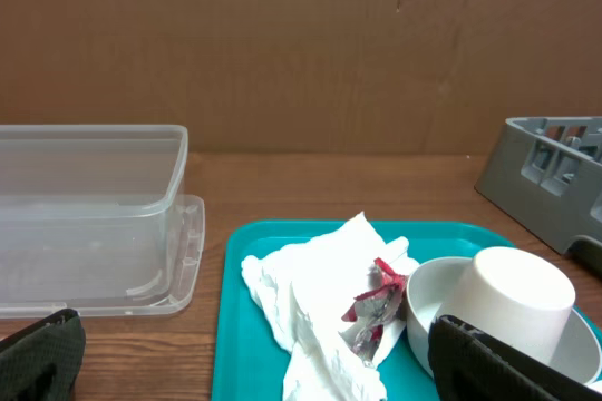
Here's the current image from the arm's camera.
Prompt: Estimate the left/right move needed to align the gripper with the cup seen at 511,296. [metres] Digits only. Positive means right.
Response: +0.151

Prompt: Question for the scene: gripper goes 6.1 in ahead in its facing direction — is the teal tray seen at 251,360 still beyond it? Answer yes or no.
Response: no

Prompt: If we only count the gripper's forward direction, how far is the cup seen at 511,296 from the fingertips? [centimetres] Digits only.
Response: 9.8

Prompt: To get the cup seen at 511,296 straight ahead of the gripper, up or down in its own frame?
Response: down

